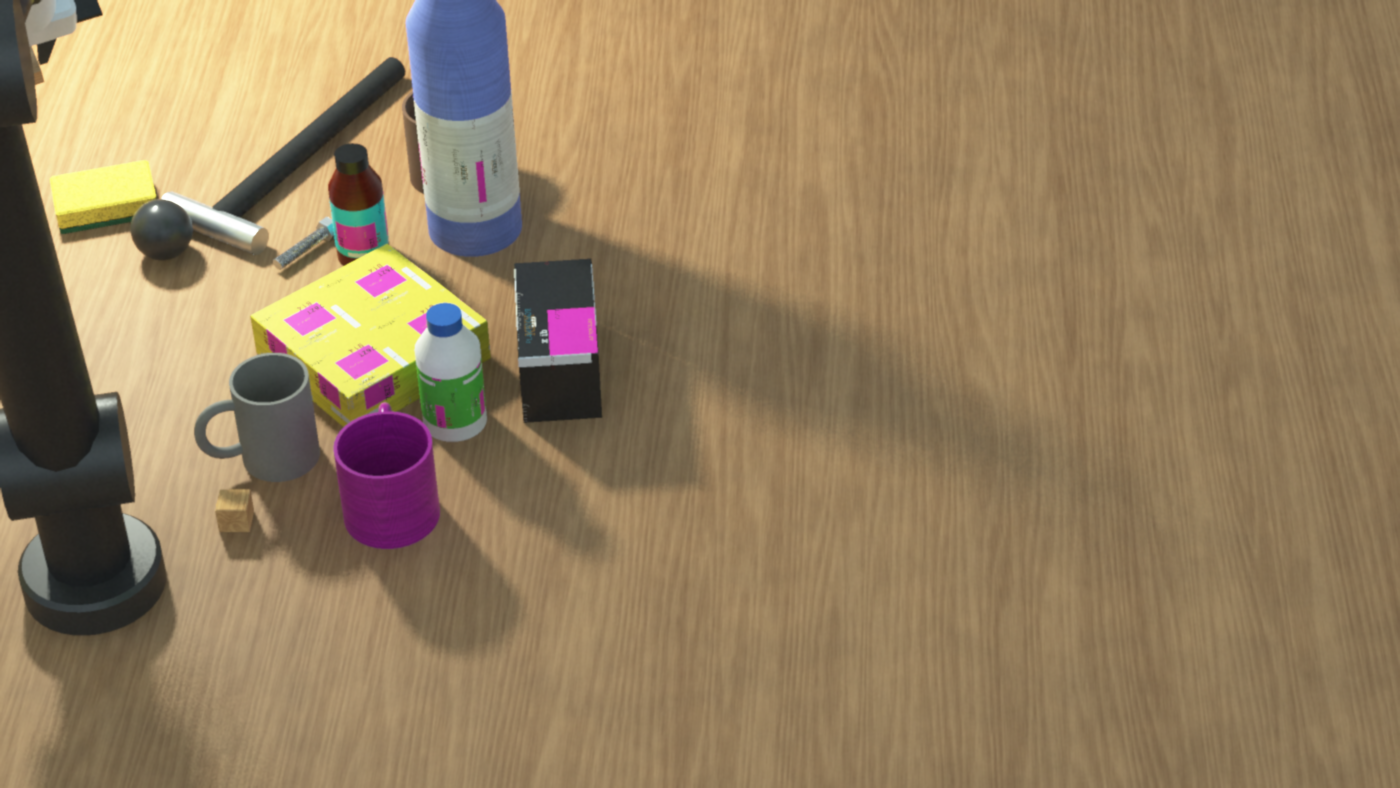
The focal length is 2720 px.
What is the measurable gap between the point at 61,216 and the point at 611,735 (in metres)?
0.821

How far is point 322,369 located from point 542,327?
0.193m

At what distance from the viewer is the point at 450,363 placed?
227.8 cm

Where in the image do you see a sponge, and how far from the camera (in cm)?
(101, 196), 255.8 cm

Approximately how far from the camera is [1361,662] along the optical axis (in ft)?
6.971

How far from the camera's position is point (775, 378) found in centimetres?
238.7

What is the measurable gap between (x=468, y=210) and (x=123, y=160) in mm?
387

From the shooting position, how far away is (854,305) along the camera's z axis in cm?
245.8

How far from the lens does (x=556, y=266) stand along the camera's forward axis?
2.390 m

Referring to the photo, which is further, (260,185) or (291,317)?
(260,185)

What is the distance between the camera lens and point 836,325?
8.000ft

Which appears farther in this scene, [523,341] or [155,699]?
[523,341]

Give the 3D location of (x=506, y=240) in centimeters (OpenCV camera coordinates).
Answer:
(-18.0, -14.3, 252.5)

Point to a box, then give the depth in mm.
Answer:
(557, 340), 2315 mm

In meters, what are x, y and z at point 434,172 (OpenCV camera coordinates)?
(-0.241, -0.201, 2.469)

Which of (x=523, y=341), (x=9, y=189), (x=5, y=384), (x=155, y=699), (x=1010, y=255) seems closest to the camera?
(x=9, y=189)

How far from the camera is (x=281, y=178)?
8.516 feet

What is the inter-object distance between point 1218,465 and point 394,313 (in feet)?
2.378

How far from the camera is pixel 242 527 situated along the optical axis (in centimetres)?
225.2
